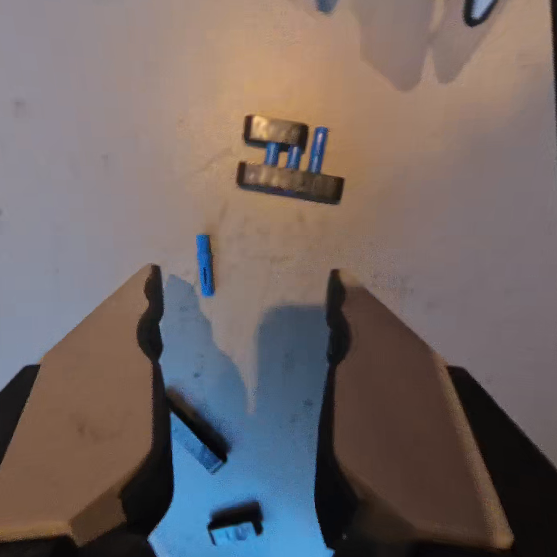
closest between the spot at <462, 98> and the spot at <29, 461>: the spot at <29, 461>
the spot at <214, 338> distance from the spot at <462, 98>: 0.13 m
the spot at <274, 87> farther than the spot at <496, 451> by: 0.09 m
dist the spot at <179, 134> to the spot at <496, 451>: 0.15 m
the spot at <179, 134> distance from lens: 0.17 m
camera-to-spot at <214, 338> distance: 0.18 m
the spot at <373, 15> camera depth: 0.16 m
